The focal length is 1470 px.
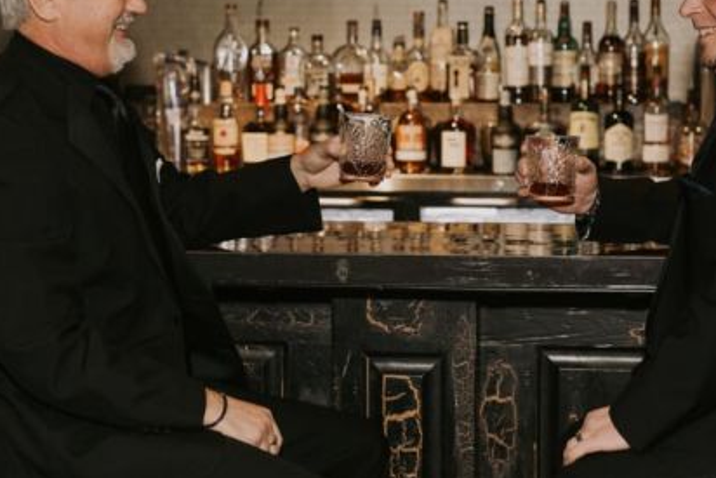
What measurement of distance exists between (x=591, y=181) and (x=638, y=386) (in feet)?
2.02

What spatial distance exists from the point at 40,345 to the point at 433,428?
2.65ft

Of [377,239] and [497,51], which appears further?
[497,51]

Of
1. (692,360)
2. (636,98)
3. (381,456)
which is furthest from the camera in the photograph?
(636,98)

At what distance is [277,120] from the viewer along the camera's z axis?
495 cm

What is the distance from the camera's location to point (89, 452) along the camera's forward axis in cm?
208

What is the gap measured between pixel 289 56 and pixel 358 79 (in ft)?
0.83

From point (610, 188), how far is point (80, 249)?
39.2 inches

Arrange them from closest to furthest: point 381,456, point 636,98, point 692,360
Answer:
point 692,360
point 381,456
point 636,98

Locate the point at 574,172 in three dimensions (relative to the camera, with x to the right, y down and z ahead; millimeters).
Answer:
(365, -111, 2465)

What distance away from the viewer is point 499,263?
2.45 meters

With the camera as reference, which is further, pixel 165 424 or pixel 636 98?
pixel 636 98

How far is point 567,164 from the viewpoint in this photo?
2453 millimetres

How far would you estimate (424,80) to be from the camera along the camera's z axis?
4973 mm

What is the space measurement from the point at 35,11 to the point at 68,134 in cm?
23

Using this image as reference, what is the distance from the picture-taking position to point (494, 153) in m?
4.82

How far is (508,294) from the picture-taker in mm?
2546

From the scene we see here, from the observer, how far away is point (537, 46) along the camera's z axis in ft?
15.9

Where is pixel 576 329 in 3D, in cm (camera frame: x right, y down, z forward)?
(38, 16, 255)

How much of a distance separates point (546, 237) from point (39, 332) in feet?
3.59

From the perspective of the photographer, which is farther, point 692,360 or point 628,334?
point 628,334

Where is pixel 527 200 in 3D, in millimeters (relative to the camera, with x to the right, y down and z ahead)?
(537, -121, 4635)

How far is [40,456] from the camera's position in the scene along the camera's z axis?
2102 millimetres
